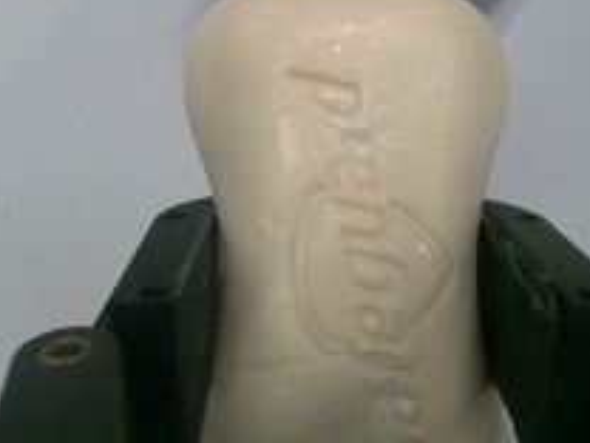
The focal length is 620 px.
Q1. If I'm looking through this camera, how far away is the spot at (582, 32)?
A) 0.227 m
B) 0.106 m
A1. A

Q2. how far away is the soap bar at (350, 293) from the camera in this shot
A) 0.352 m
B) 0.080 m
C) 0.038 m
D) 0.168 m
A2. B

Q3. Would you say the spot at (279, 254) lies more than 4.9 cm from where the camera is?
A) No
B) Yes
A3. B

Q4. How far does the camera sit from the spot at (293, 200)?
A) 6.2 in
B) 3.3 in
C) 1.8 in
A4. B

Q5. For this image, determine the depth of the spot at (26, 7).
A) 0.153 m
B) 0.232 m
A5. B

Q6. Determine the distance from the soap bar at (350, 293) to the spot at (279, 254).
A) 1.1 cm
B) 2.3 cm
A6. A

